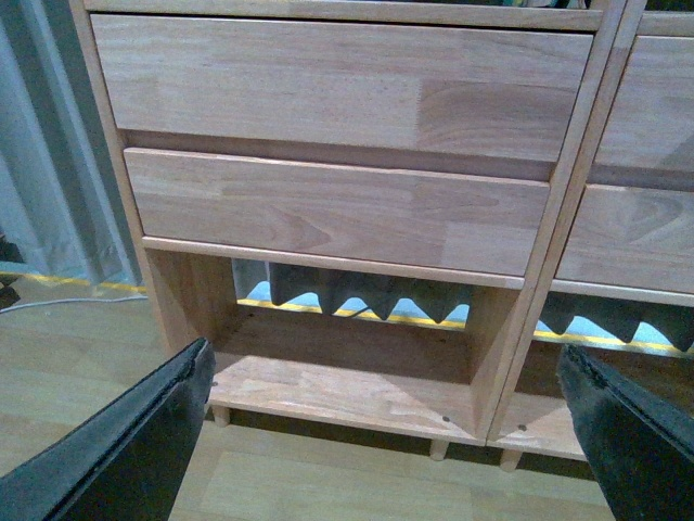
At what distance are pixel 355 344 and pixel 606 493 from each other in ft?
2.960

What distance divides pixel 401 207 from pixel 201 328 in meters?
0.549

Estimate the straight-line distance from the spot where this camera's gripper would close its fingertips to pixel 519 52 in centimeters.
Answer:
44.0

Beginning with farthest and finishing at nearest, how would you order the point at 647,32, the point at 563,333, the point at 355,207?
the point at 563,333 → the point at 355,207 → the point at 647,32

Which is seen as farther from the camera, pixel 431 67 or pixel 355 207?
pixel 355 207

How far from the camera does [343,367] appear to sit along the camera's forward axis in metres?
0.917

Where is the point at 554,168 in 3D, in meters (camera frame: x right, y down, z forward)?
(0.237, -0.111, 0.491)

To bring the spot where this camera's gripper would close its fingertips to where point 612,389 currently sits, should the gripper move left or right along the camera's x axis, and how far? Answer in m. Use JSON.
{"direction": "right", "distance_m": 0.043}

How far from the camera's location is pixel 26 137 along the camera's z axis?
108.6 centimetres

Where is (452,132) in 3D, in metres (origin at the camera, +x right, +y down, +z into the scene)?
(0.119, -0.150, 0.486)

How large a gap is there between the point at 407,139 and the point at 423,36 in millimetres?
107

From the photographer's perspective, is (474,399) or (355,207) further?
(474,399)

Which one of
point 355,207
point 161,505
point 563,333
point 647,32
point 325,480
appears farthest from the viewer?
point 563,333

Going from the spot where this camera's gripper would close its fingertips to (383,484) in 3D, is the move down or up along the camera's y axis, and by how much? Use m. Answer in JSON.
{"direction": "down", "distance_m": 0.392}

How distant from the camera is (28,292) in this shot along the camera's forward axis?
132.3 cm

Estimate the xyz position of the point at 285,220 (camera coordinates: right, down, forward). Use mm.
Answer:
(-82, -61, 584)

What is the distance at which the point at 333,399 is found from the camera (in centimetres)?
84.1

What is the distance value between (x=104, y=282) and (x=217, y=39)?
1.128 meters

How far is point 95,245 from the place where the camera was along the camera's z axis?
1296 millimetres

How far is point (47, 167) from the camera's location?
109.6 centimetres

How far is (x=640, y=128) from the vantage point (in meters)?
0.457

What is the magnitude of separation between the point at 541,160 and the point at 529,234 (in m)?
0.097

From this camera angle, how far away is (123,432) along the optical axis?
69 millimetres

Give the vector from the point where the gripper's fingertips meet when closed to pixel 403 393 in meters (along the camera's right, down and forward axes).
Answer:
(0.105, 0.231, 0.759)

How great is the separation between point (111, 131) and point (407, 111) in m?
0.382

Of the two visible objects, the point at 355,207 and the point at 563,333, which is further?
the point at 563,333

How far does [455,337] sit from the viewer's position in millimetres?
1006
